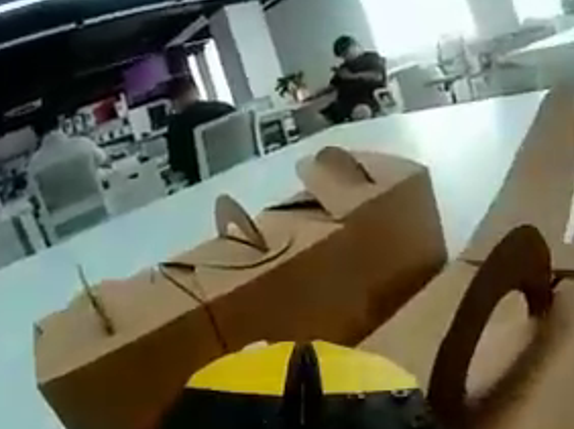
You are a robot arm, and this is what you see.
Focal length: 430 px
Along the camera's viewing axis, the point at [27, 427] is 10.3 in out.
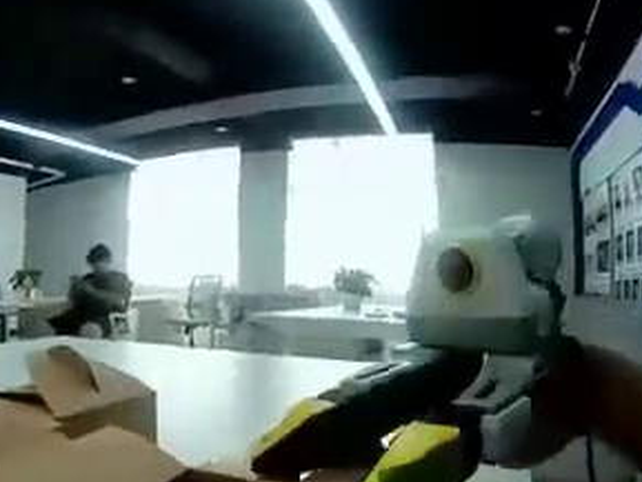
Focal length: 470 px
Along the camera's viewing axis, the point at [81, 134] is 174.2 in out.
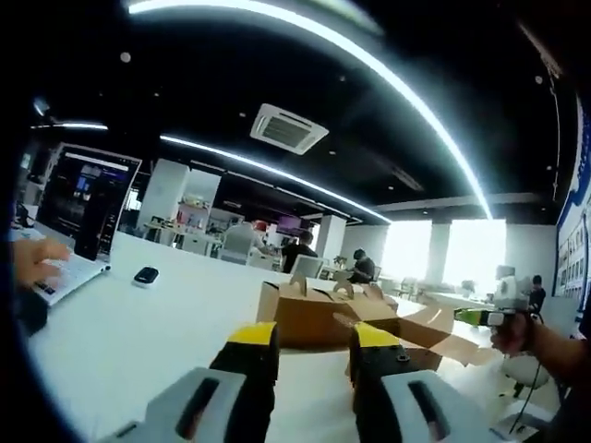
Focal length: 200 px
Along the camera's viewing axis, the point at [395, 111] is 71.1 in out.
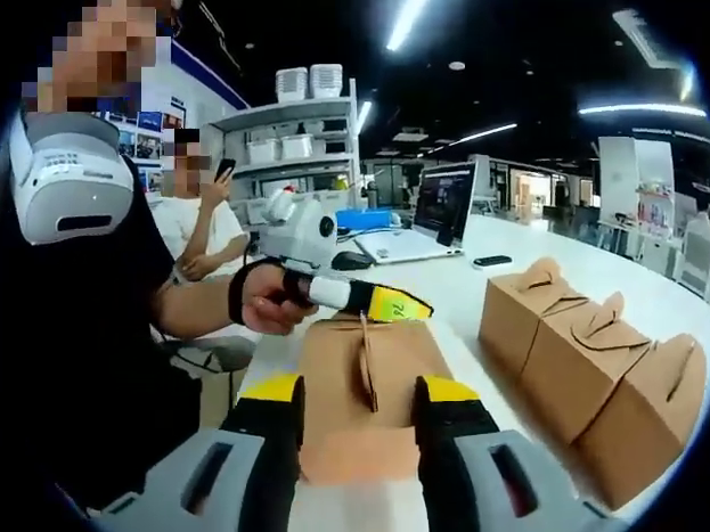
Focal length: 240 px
Along the camera's viewing axis, the point at [229, 226] is 42.0 in out.
